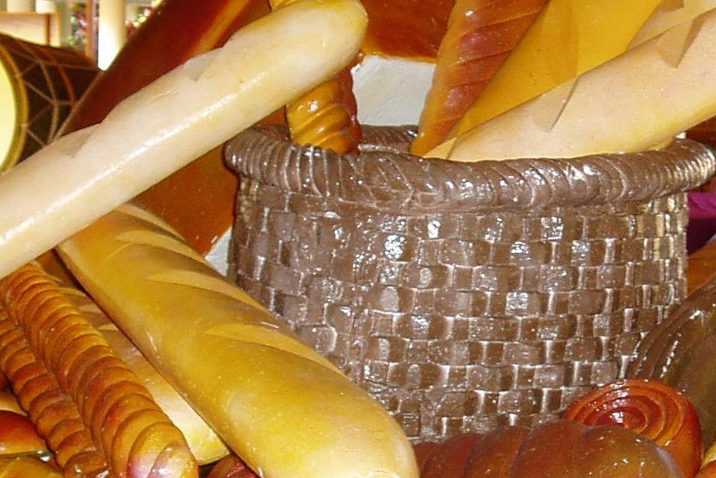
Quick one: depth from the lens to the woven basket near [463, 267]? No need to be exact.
about 132 cm
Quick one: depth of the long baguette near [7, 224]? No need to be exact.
about 125 cm
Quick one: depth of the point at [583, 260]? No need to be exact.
about 135 cm
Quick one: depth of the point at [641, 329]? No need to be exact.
about 144 cm
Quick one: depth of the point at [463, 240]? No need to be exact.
about 131 cm
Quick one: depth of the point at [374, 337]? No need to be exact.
about 134 cm
